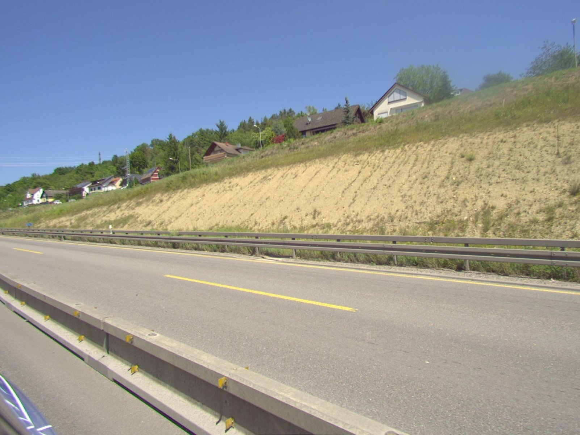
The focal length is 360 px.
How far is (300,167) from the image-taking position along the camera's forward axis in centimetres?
2668

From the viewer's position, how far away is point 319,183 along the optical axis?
22.5 metres

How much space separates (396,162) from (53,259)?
56.8ft

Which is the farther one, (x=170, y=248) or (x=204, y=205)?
(x=204, y=205)

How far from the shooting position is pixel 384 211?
54.0ft

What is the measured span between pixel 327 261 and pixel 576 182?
9218 millimetres

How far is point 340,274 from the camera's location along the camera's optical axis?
9.50 metres

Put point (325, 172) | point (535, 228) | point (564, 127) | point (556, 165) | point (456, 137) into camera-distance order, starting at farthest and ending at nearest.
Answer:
point (325, 172) → point (456, 137) → point (564, 127) → point (556, 165) → point (535, 228)

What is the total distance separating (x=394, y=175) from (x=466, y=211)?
19.0 feet

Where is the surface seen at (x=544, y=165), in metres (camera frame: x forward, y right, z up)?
(14.19, 10.23, 2.03)

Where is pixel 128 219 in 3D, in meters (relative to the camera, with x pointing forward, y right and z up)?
(34.81, -15.33, -0.21)

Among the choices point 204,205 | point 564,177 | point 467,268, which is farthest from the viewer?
point 204,205

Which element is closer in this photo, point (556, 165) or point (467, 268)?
point (467, 268)

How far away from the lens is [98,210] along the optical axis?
4509cm

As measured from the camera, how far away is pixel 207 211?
27.3m

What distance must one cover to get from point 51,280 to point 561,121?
20.9m

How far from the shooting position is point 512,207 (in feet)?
42.2

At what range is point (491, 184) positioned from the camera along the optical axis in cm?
1474

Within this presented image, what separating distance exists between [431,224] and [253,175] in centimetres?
1852

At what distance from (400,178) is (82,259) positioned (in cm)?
1506

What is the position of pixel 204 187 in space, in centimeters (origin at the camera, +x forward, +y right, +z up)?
(3338, -782, 266)

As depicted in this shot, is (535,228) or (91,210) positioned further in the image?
(91,210)

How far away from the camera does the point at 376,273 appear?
946cm
